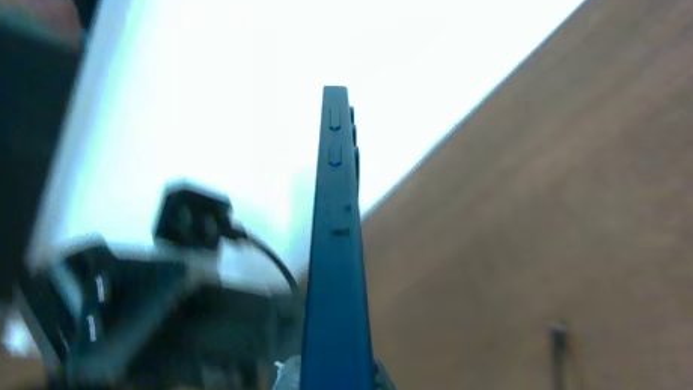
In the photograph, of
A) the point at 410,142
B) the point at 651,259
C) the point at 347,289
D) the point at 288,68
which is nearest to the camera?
the point at 347,289

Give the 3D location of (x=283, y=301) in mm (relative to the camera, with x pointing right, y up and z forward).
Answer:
(-42, -73, 332)

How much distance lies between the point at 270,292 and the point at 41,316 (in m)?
0.148

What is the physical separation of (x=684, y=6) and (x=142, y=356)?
470mm

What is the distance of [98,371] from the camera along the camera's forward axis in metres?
0.240

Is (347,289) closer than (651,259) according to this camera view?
Yes

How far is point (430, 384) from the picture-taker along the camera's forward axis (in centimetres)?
51.1

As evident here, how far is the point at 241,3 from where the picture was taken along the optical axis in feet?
1.456

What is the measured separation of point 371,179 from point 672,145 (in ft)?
1.171

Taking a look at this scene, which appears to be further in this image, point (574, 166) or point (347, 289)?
point (574, 166)

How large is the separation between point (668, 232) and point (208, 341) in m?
0.332

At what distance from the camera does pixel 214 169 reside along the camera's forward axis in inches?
23.82

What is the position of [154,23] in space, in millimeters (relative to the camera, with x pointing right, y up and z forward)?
(-176, 157, 448)

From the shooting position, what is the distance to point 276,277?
791 mm

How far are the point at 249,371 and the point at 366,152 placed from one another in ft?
1.154

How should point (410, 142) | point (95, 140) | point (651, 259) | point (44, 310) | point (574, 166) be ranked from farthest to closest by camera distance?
point (410, 142)
point (95, 140)
point (574, 166)
point (651, 259)
point (44, 310)

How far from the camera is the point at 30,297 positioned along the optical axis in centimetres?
32.2

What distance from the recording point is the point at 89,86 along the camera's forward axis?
49.3cm

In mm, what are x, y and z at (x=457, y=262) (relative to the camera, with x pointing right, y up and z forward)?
(119, -73, 527)

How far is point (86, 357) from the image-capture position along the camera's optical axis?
0.242 metres

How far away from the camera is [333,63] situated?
0.508 m

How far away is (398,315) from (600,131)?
300mm
